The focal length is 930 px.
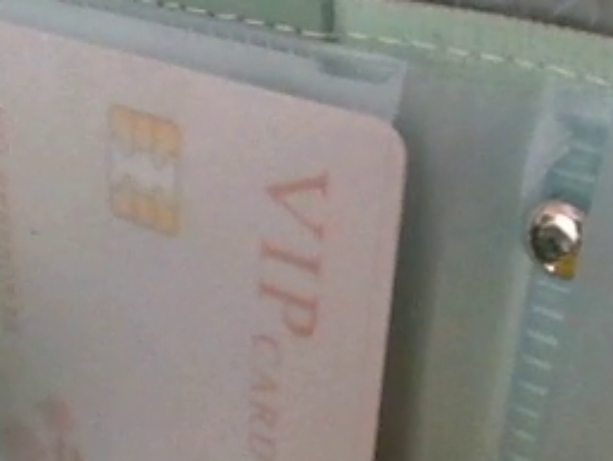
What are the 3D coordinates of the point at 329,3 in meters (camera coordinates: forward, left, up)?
(0.083, -0.002, 0.020)

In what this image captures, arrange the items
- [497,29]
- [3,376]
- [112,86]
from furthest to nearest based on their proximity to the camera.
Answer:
[3,376] > [112,86] > [497,29]

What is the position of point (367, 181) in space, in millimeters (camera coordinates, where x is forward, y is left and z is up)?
(84, -6, 4)

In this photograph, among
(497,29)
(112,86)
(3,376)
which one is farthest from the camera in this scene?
(3,376)

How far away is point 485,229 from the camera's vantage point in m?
0.08

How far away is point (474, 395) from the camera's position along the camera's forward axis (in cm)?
8.6

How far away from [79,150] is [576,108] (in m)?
0.06

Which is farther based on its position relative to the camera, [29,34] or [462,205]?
[29,34]

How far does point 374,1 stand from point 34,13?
41mm

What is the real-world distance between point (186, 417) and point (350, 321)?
0.03 m

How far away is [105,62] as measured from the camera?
0.10 m

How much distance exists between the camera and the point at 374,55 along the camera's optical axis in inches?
3.21

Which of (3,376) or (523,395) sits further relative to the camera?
(3,376)

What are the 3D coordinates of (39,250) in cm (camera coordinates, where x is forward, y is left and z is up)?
(11.1, 3.1, -0.2)

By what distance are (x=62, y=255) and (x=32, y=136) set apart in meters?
0.01

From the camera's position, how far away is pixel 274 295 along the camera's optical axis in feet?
0.31

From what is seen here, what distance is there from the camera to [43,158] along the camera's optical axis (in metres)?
0.11

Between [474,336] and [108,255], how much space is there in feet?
0.14

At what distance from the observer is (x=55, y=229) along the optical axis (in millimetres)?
109

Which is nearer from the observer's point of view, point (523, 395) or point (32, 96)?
point (523, 395)

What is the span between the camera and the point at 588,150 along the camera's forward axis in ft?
0.24

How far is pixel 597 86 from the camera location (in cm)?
7.1
